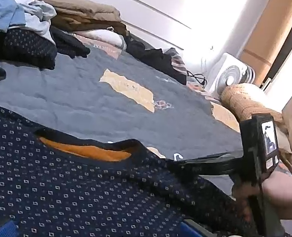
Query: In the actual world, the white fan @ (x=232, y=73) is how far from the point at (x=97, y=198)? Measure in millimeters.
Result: ~1850 millimeters
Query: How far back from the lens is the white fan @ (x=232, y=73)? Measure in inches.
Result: Looks like 78.0 inches.
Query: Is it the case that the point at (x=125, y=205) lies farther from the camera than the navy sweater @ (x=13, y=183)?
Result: Yes
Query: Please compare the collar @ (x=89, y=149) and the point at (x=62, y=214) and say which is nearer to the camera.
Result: The point at (x=62, y=214), it seems.
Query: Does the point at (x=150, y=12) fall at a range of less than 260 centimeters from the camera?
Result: Yes
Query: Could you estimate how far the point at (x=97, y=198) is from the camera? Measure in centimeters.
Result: About 31.5 centimeters.
